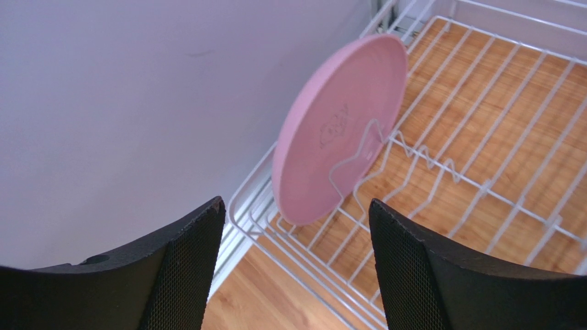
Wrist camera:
Prompt: Which side is the pink plate at 351,93 on compared to the rack at 478,171 in the image, right or left?
Response: left

Prompt: The rack at 478,171 is the goal: which vertical direction on screen gets the pink plate at 351,93 there?
Response: down

